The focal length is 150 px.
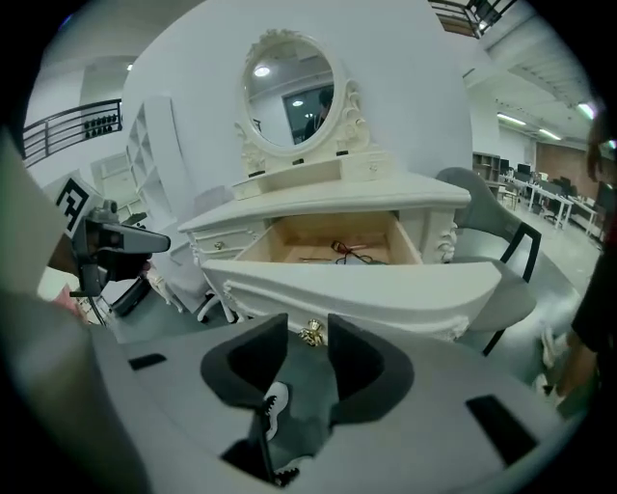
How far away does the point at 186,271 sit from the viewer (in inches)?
33.05

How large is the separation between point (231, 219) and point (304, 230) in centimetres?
22.3

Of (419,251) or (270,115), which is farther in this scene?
(270,115)

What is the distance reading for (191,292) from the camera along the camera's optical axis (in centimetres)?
68.3

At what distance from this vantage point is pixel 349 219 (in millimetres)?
390

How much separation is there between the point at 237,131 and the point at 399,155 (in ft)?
2.649

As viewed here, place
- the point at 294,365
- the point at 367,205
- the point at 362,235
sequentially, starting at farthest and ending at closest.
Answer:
1. the point at 294,365
2. the point at 362,235
3. the point at 367,205

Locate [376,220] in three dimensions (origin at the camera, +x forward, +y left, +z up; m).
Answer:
(0.370, -0.187, 0.071)

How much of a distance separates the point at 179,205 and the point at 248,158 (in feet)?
2.683

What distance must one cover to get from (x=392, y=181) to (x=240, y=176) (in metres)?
0.815

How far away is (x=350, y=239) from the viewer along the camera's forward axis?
39.6 cm

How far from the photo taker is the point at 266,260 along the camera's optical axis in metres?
0.354

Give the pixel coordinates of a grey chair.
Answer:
[482,208]

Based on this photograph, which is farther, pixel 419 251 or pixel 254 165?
pixel 254 165

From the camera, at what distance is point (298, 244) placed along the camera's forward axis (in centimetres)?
43.8

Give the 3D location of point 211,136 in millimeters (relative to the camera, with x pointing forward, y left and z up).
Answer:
(721, 631, 726)

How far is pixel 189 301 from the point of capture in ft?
3.457

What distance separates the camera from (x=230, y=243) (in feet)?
1.542

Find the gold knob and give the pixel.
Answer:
[311, 334]
